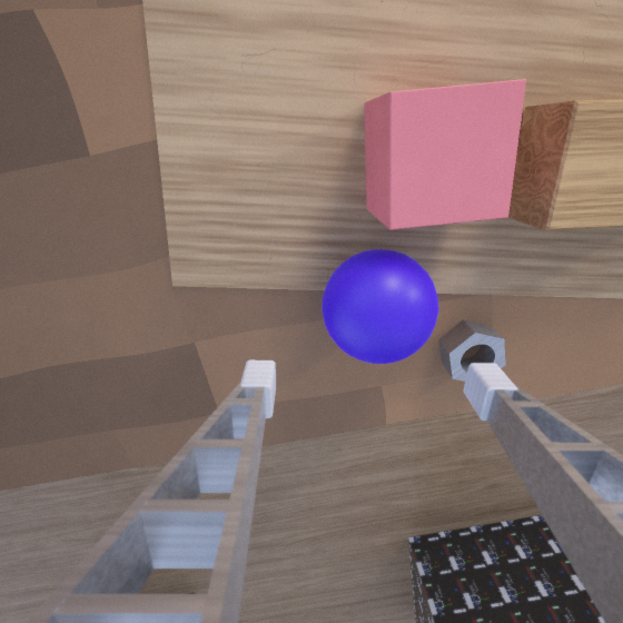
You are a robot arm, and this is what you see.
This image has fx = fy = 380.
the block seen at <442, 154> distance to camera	14.2 cm
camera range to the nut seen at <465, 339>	21.6 cm
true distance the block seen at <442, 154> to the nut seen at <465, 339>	11.2 cm
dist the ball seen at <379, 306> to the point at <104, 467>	22.6 cm
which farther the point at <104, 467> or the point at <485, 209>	The point at <104, 467>
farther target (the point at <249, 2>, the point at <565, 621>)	The point at <565, 621>
